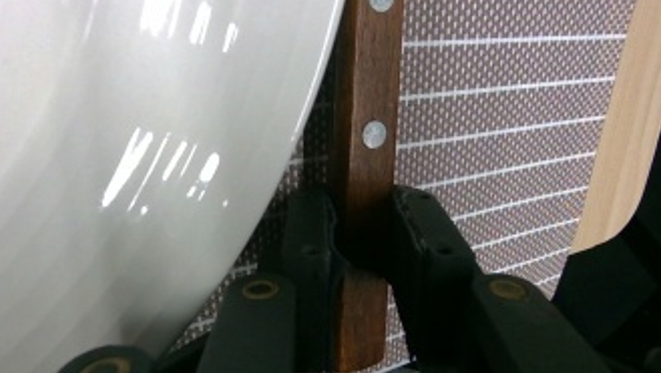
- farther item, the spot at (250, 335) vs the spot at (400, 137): The spot at (400, 137)
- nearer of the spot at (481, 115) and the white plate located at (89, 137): The white plate located at (89, 137)
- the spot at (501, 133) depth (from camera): 13 centimetres
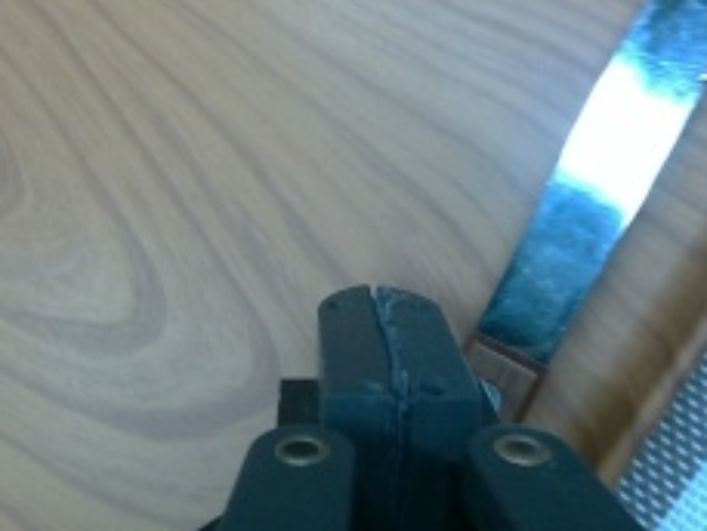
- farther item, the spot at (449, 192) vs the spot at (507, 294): The spot at (449, 192)
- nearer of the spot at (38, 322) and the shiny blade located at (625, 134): The shiny blade located at (625, 134)
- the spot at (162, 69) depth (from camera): 14 centimetres
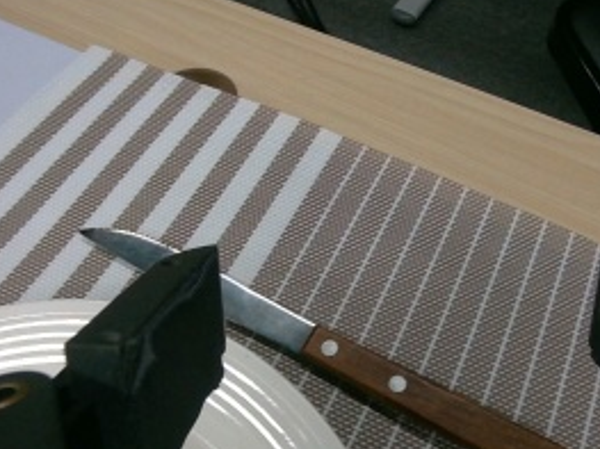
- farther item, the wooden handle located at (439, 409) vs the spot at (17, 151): The spot at (17, 151)
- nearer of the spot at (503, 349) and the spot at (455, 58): The spot at (503, 349)
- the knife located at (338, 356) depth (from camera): 18 centimetres
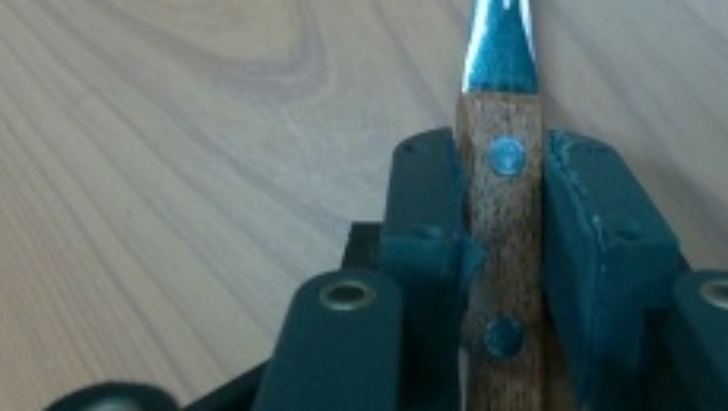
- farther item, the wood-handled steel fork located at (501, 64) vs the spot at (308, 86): The spot at (308, 86)
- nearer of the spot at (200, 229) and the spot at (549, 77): The spot at (549, 77)
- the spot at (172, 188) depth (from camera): 15 centimetres
